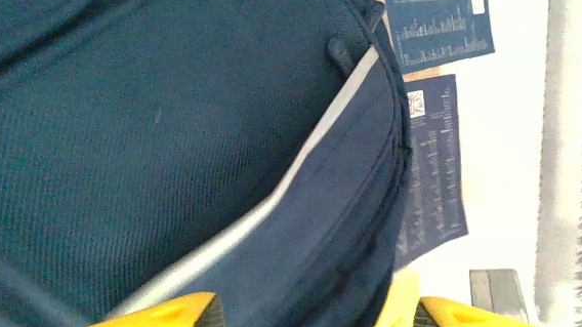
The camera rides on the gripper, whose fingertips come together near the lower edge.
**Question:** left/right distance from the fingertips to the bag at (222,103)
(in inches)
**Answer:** 2.0 in to the left

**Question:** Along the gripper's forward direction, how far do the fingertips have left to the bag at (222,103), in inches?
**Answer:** around 5.3 in

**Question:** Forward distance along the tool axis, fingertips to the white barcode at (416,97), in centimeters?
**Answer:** around 32.4 cm

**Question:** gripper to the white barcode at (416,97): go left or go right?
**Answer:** right

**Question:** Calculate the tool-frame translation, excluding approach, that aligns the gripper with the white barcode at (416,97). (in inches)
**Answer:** 3.9 in to the right / 1.7 in down

